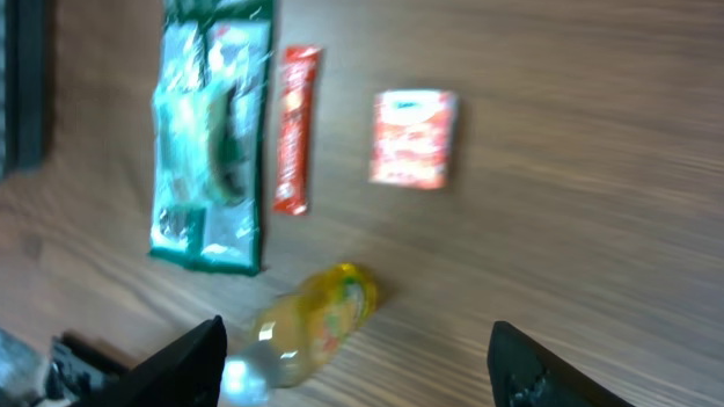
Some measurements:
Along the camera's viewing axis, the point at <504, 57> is 29.0 centimetres out.
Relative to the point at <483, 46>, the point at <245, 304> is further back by 11.0 centimetres.
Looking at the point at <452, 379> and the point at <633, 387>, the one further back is the point at <452, 379>.
